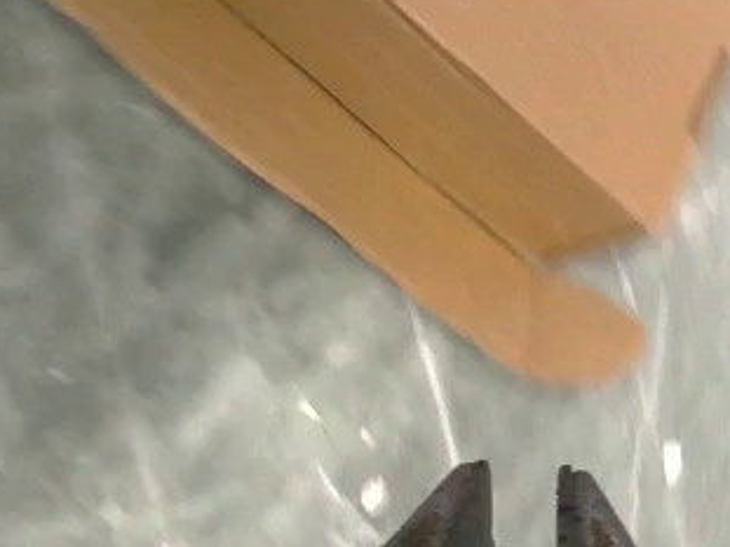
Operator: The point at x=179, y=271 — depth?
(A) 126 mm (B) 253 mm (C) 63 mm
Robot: (B)
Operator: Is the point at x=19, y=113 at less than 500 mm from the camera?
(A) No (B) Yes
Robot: (B)
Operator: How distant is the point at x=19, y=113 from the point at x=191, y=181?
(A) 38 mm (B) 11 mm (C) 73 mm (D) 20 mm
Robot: (A)
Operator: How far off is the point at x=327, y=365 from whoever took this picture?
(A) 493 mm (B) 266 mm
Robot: (B)
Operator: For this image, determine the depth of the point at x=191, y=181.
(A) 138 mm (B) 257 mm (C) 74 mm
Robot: (B)
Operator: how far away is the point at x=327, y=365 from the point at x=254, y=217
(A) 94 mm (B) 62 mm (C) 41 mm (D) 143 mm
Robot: (C)
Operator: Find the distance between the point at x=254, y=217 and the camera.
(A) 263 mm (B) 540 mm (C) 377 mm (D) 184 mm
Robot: (A)
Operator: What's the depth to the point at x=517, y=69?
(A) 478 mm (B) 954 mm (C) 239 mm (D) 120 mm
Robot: (C)
